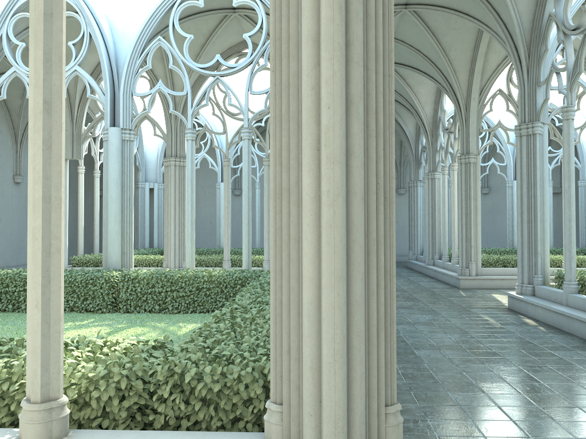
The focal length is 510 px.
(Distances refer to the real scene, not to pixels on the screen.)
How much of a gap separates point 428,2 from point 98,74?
407 inches

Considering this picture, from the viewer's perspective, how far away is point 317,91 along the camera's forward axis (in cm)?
266

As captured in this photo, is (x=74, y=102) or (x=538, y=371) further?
(x=74, y=102)

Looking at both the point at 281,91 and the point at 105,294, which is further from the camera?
the point at 105,294

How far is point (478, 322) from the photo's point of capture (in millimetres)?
9712

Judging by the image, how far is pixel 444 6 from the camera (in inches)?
500

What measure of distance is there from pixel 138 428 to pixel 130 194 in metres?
8.91

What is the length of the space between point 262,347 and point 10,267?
796 inches

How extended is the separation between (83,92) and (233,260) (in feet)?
23.6

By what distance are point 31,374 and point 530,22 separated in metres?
11.4

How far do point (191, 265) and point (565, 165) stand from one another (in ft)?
25.8

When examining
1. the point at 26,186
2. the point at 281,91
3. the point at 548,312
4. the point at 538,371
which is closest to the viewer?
the point at 281,91

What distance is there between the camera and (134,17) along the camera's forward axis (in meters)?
12.7

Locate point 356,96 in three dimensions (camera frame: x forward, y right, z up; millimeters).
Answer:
(2661, 332, 647)

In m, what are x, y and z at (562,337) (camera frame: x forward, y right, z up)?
(8.30, 4.40, -1.93)

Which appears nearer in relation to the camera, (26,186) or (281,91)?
(281,91)

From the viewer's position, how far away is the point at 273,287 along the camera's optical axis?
112 inches

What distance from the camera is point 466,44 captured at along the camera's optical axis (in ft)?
48.1

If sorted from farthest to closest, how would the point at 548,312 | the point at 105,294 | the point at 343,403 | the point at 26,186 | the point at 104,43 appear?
the point at 26,186 > the point at 104,43 > the point at 105,294 > the point at 548,312 > the point at 343,403

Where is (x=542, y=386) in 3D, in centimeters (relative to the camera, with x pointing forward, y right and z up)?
(572, 282, -188)

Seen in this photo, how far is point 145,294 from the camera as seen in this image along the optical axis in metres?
10.5

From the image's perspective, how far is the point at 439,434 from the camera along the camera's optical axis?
4387mm

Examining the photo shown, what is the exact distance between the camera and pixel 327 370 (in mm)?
2554
